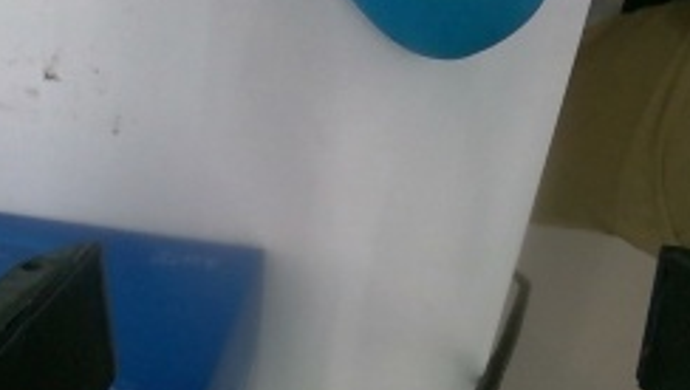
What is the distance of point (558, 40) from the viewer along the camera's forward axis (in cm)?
30.5

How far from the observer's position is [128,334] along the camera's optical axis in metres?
0.23

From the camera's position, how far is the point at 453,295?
0.34 metres

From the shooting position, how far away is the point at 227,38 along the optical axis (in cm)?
30.4

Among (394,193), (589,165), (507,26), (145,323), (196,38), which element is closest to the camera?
(507,26)

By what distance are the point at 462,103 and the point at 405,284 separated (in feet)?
0.34

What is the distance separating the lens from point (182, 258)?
309 mm

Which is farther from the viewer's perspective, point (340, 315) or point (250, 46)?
point (340, 315)

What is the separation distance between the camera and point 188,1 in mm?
300

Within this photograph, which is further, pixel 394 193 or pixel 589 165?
pixel 589 165

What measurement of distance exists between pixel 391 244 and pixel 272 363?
0.331 ft

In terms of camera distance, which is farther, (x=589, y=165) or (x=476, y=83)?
(x=589, y=165)

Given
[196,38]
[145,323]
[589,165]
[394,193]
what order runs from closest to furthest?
[145,323] < [196,38] < [394,193] < [589,165]

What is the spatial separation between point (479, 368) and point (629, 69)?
227 mm

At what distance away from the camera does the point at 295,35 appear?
304 millimetres

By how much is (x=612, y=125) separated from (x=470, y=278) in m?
0.17

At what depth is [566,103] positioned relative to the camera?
442mm

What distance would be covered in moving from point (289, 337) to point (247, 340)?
5.0 cm

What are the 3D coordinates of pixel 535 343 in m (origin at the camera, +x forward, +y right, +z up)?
(1.028, 0.318, -0.249)

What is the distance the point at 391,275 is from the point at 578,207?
18.3 cm

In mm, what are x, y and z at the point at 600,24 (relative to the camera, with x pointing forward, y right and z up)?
(465, 187, 125)

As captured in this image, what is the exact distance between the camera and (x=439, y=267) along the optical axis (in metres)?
0.34

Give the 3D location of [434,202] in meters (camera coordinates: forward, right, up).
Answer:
(0.327, 0.047, -0.004)
